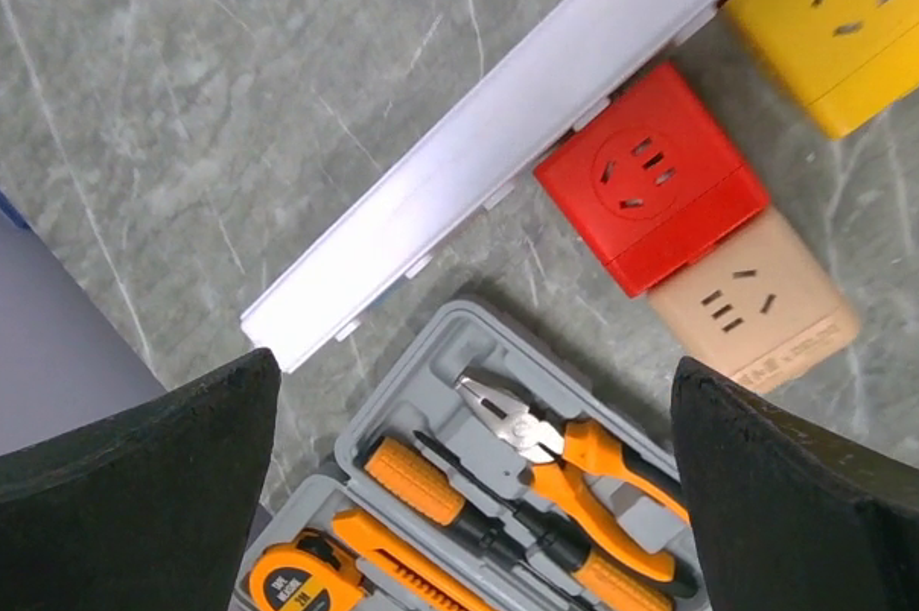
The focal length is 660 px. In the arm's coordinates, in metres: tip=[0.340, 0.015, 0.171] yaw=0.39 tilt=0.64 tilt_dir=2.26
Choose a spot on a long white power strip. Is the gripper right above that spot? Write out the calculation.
Long white power strip: at (639, 3)
Going straight down, the gripper lands at: (564, 230)
Gap right in the picture ≈ 0.030 m
Gap up in the picture ≈ 0.085 m
Picture right, in the arm's axes = (cos(yaw), sin(yaw)) = (cos(0.39), sin(0.39)) = (0.925, 0.380)
Picture up, in the arm's axes = (-sin(yaw), cos(yaw)) = (-0.380, 0.925)
Move = gap right × picture right + gap up × picture up = 0.030 × (0.925, 0.380) + 0.085 × (-0.380, 0.925) = (-0.005, 0.090) m
Goal = tip + move = (0.340, 0.015) + (-0.005, 0.090) = (0.335, 0.105) m
Length of the move = √((-0.005)² + 0.090²) = 0.090 m
Lined up (within 0.02 m)? 0.090 ≥ 0.02, so no
